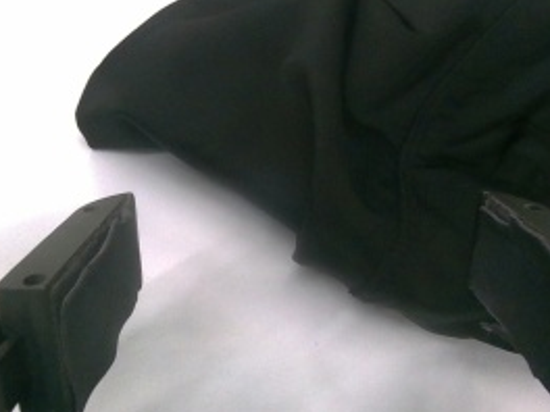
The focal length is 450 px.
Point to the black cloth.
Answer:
(401,98)

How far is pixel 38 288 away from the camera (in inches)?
2.46

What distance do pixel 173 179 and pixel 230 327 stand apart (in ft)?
0.152

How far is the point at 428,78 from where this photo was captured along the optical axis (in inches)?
6.58

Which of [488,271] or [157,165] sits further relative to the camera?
[157,165]

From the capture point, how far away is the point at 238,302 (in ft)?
0.416

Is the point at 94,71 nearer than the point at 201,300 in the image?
No

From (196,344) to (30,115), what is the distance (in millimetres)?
93

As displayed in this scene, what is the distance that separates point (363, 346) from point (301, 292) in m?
0.022

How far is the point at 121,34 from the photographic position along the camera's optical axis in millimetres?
166

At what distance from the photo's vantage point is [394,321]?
117 millimetres

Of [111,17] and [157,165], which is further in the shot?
[111,17]

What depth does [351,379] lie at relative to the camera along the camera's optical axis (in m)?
0.121

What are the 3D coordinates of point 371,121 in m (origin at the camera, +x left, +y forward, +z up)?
(-0.034, 0.158, 0.029)

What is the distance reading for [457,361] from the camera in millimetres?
122

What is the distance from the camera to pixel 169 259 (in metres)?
0.129

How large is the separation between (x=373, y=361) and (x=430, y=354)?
0.015 m

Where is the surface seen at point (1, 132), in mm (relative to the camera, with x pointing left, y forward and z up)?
(88, 140, 24)
